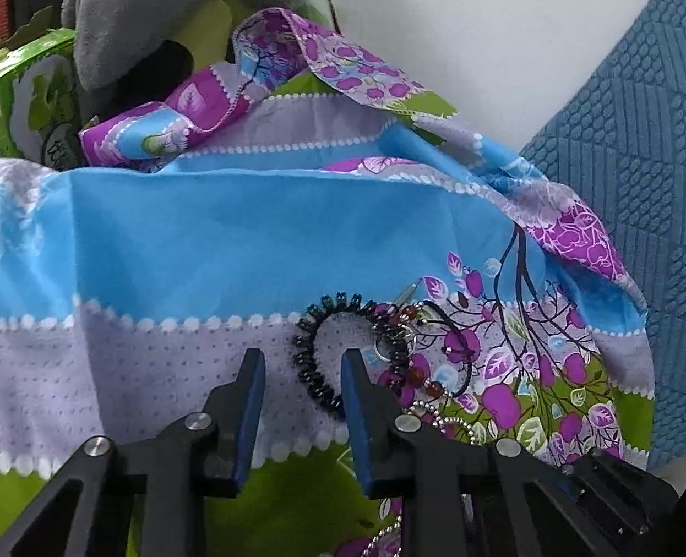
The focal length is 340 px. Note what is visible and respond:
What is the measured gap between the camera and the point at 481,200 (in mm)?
215

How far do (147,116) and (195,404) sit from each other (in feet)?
1.10

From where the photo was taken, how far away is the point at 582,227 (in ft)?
0.74

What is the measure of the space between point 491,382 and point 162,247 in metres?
0.17

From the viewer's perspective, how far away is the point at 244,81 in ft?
0.95

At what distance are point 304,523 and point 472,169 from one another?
0.955 ft

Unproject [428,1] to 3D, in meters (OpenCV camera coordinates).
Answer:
(0.135, -0.384, 0.346)

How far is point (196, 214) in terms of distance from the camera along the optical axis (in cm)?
12.7

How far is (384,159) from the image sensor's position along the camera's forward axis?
0.680ft

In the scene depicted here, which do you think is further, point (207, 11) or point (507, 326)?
point (207, 11)

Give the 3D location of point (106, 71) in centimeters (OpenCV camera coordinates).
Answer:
(-27.8, -25.5, 27.7)

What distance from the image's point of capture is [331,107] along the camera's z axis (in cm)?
33.5

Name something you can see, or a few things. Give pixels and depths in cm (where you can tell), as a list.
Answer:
- blue quilted cushion (664, 158)
- black spiral coil bracelet (315, 350)
- green box (26, 97)
- patterned cloth (196, 240): 12.7 cm

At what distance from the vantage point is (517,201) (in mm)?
266

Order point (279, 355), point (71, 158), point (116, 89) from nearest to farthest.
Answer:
point (279, 355), point (116, 89), point (71, 158)

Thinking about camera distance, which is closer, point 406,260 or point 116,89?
point 406,260

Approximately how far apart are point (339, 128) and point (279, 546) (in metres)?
0.36

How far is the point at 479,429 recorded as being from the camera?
0.15m
